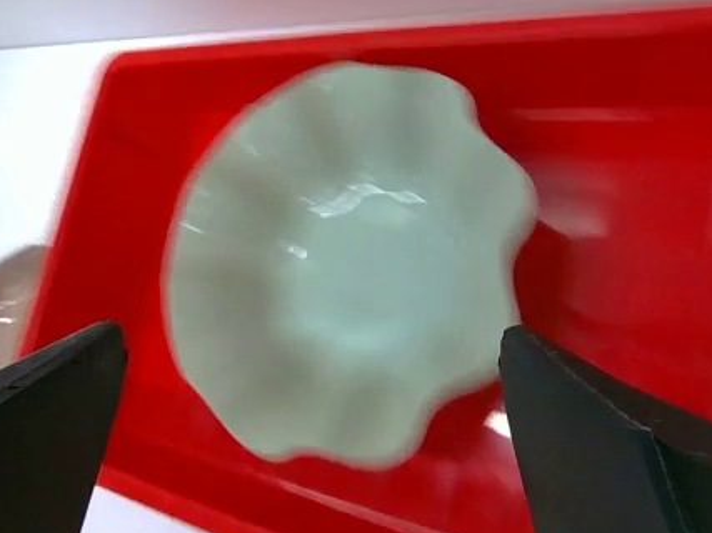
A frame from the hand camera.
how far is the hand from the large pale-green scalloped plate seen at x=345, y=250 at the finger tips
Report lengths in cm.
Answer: 24.6 centimeters
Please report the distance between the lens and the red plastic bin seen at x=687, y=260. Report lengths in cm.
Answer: 32.9 centimeters
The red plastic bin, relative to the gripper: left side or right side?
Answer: Right
